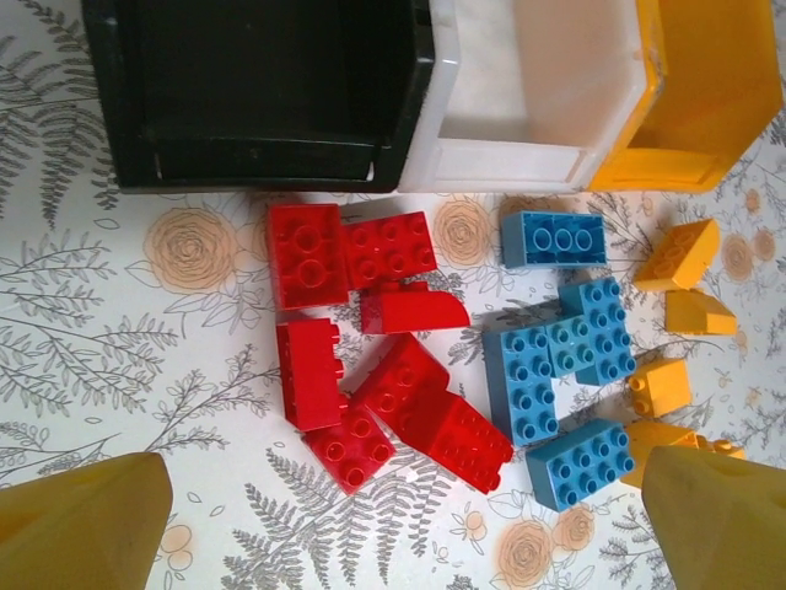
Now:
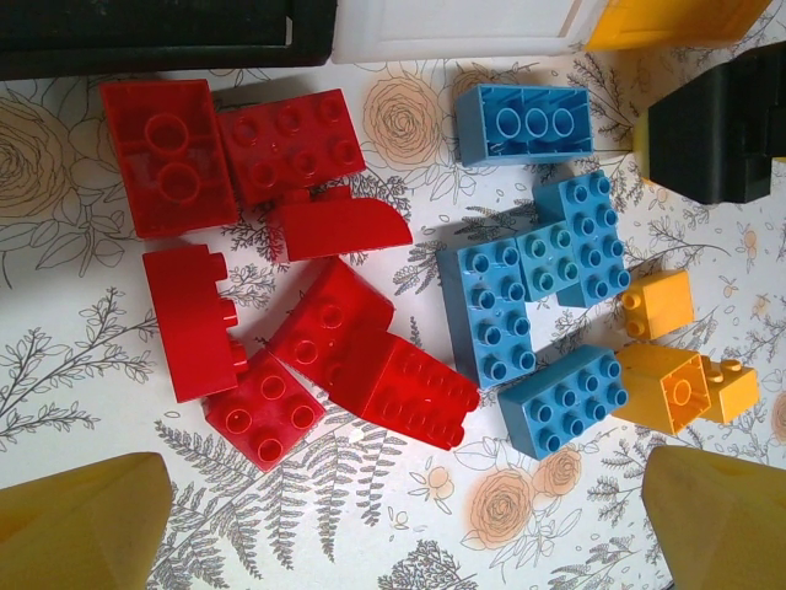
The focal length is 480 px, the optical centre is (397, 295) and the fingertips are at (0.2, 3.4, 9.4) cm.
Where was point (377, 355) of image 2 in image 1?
[443, 408]
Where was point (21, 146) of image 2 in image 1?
[205, 241]
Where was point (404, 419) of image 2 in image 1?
[458, 462]
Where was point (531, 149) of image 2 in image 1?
[558, 259]
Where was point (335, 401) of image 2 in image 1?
[407, 442]
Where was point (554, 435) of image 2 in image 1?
[572, 491]
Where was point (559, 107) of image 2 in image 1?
[580, 228]
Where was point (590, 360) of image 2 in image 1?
[602, 430]
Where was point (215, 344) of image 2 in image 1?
[328, 390]
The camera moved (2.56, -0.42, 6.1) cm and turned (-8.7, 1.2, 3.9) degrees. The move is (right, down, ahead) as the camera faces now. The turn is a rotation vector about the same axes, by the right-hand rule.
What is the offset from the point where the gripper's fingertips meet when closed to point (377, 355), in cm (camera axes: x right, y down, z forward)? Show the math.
Same point in image 1: (443, 408)
Lens distortion: small
Corrected for the turn = (443, 408) rotated by (8.7, -1.2, -3.9) degrees = (437, 330)
Disparity in x = 437 - 377 = 60 px
Pixels from centre = 437 - 397 = 40 px
Depth = (focal length * move right - pixels from centre * move ahead) / disparity = (480 * 2.56 - 40 * 6.1) / 60 = (1228.8 - 244) / 60 = 984.8 / 60 = 16.4 cm
Right of the camera = (x - centre x) * depth / focal length = (377 - 397) * 16.4 / 480 = -0.7 cm
Down from the camera = (y - centre y) * depth / focal length = (355 - 295) * 16.4 / 480 = 2.0 cm
From the fingertips = (right, down, depth) - fingertips = (-0.7, 2.0, 16.4) - (0.2, 3.4, 9.4) = (-0.9, -1.4, 7.0) cm
Between the fingers? no
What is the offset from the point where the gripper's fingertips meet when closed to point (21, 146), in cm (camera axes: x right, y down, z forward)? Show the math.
Same point in image 1: (205, 241)
Lens distortion: small
Corrected for the turn = (205, 241) rotated by (8.7, -1.2, -3.9) degrees = (182, 179)
Disparity in x = 182 - 21 = 161 px
Pixels from centre = 182 - 397 = -215 px
Depth = (focal length * move right - pixels from centre * move ahead) / disparity = (480 * 2.56 - (-215) * 6.1) / 161 = (1228.8 - (-1311.5)) / 161 = 2540.3 / 161 = 15.8 cm
Right of the camera ~ -12.5 cm
Down from the camera ~ -5.0 cm
From the fingertips = (right, down, depth) - fingertips = (-12.5, -5.0, 15.8) - (0.2, 3.4, 9.4) = (-12.7, -8.4, 6.4) cm
Between the fingers? no
